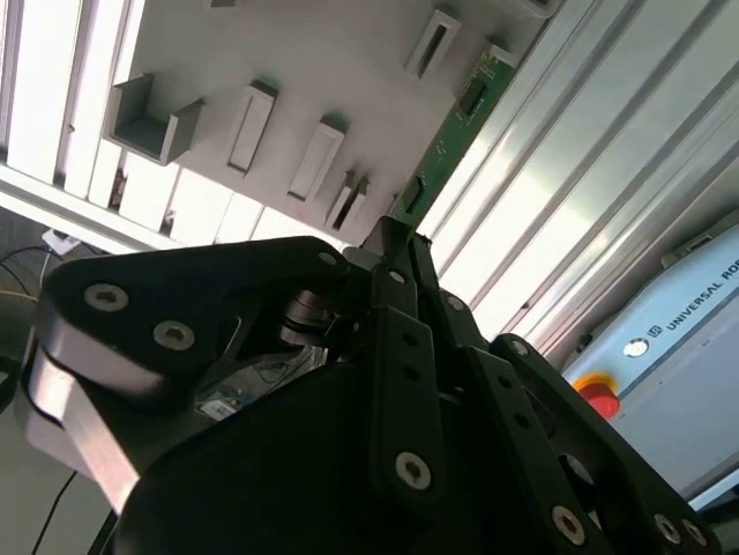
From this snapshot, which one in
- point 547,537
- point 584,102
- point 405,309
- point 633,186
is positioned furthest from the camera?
point 633,186

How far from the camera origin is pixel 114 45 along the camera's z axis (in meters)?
0.28

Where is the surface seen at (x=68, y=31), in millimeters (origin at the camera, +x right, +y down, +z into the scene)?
(-183, -148, 277)

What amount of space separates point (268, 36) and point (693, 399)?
0.42m

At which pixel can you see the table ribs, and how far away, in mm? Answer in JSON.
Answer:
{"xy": [577, 174], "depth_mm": 311}

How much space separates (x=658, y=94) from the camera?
0.925ft

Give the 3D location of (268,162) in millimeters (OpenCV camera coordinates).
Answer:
(-67, -75, 307)

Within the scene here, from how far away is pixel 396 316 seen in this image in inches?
3.98

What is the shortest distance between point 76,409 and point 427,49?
0.819 feet

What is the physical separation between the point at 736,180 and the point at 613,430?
0.983ft

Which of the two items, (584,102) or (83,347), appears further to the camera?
(584,102)

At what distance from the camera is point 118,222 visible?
1.129 ft

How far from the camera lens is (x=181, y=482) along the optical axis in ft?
0.19

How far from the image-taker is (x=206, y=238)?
1.146 feet

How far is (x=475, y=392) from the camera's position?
0.308ft

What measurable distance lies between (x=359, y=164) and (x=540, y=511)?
0.26 metres

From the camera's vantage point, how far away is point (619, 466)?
0.09 metres

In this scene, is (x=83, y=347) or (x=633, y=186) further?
(x=633, y=186)
